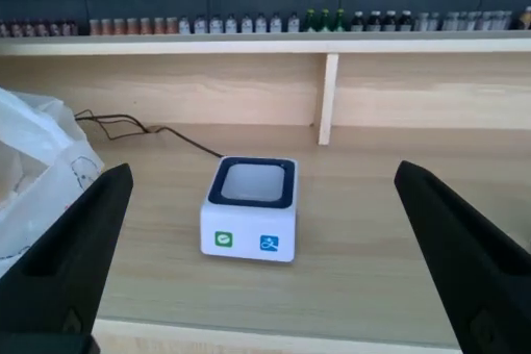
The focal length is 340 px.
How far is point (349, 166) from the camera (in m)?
0.538
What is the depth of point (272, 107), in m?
0.688
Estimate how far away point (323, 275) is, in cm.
33.4
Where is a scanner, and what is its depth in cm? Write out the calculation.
Pixel: (253, 208)
Opposite edges: (202, 206), (296, 210)
Span in the image = sqrt((296 - 202)**2 + (210 - 206)**2) = 94 px
Real span ~ 9.0 cm
Distance = focal length * real span / span in the image = 340 * 9.0 / 94 = 32.6 cm
